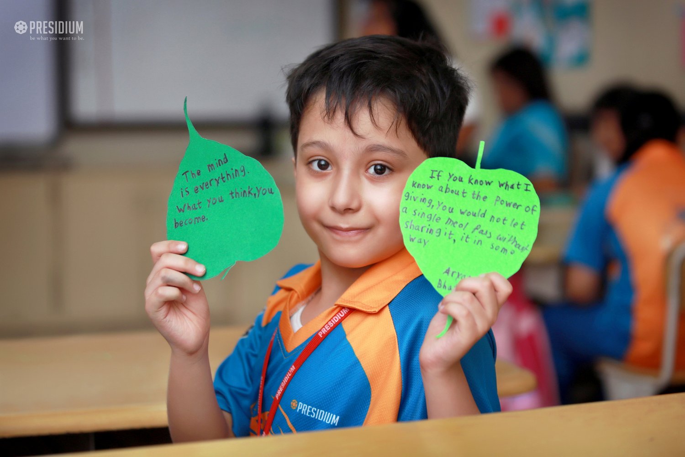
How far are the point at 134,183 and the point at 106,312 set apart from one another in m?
0.73

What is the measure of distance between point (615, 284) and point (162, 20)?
9.59 feet

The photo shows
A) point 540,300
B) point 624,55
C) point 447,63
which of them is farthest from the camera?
point 624,55

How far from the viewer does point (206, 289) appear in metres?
3.34

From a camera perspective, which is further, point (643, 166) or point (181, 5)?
point (181, 5)

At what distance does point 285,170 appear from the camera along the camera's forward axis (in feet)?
11.2

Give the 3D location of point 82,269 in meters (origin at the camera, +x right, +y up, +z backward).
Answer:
(-1.42, -0.22, -3.33)

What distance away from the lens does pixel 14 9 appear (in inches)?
120

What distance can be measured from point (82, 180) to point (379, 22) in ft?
6.13

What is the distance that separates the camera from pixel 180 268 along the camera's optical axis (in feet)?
2.43

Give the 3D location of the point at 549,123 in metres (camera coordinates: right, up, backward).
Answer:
(1.11, 0.56, -3.25)

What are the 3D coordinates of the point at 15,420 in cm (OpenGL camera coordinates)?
(-45, -26, -83)

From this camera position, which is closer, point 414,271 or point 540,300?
point 414,271

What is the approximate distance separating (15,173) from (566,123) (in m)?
3.44

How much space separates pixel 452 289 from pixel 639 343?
5.01 ft

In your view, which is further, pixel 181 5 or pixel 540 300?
pixel 181 5

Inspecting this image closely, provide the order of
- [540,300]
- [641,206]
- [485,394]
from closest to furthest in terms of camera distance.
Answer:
[485,394] < [641,206] < [540,300]

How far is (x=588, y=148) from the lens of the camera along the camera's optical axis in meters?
4.14

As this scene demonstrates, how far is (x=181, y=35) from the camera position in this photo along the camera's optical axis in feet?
12.0

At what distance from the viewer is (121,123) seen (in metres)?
3.67

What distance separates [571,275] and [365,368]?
1697 mm

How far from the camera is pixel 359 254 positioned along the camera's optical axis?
0.81 metres

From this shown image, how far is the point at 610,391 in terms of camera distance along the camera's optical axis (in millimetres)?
2012
